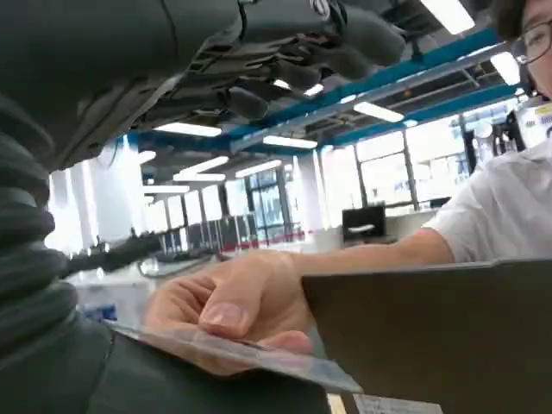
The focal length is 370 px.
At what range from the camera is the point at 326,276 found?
253mm

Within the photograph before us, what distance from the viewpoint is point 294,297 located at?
10.08 inches

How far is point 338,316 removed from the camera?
0.255 metres

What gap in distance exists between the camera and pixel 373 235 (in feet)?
9.404

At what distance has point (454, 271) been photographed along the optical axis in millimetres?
205

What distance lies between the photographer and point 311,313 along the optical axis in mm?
266

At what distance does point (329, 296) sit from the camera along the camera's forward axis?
25.6 centimetres

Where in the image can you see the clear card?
(230, 349)
